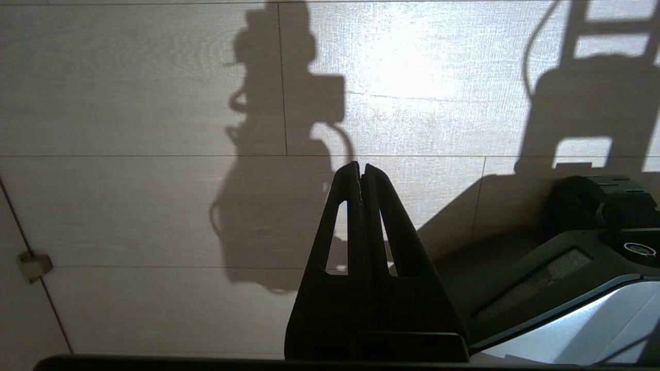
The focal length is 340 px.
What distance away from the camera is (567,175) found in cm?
49.4

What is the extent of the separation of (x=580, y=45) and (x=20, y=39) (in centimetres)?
72.8

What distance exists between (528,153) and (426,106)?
16.7 centimetres

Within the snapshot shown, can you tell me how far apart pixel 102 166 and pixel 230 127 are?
0.21 meters

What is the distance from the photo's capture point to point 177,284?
59.0 cm

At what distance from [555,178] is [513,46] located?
0.676 feet

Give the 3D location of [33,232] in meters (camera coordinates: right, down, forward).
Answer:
(-0.503, 0.076, 0.563)

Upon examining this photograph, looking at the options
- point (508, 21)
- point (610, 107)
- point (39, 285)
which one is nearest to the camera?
point (508, 21)

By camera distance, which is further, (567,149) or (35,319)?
(35,319)

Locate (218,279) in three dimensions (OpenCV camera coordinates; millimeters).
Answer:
(-195, 158, 582)

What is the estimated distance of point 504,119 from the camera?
0.47m

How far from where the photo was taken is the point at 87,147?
497mm

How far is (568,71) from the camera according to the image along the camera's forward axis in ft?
1.44

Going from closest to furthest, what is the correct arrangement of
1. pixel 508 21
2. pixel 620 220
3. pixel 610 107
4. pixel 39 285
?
pixel 620 220 → pixel 508 21 → pixel 610 107 → pixel 39 285

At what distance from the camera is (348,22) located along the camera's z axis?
1.392 feet

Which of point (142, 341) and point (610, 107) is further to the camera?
point (142, 341)

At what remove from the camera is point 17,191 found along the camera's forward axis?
1.746 feet

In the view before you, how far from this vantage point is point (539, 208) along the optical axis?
514 millimetres

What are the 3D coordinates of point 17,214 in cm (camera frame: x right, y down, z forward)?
(-51.8, 4.5, 55.0)

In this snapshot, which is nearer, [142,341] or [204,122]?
[204,122]

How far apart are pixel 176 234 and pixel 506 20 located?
22.42 inches

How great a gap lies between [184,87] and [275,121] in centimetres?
13.1

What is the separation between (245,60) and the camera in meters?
0.44
